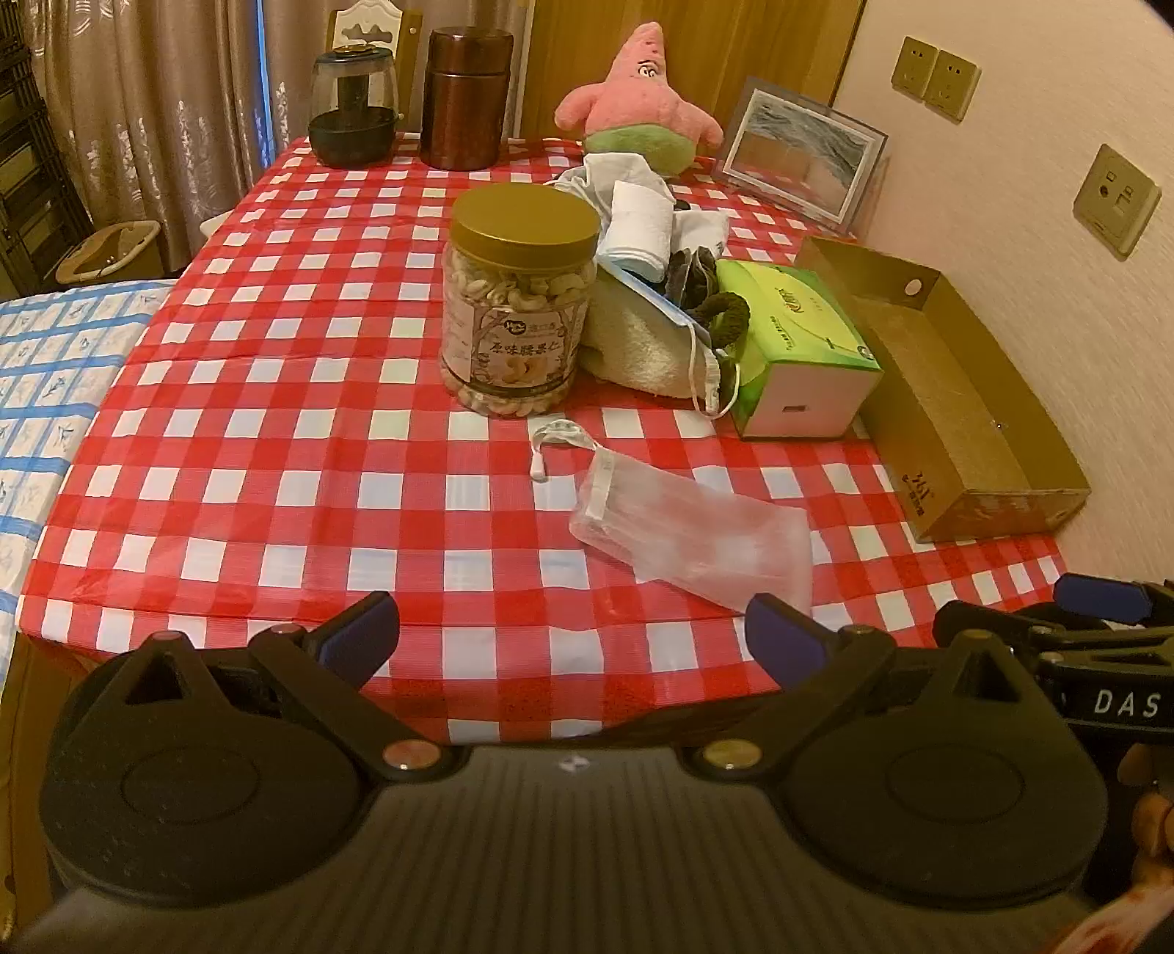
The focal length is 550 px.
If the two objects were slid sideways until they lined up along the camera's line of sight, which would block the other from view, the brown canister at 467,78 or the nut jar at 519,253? the nut jar
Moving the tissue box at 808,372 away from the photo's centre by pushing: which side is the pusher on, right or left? left
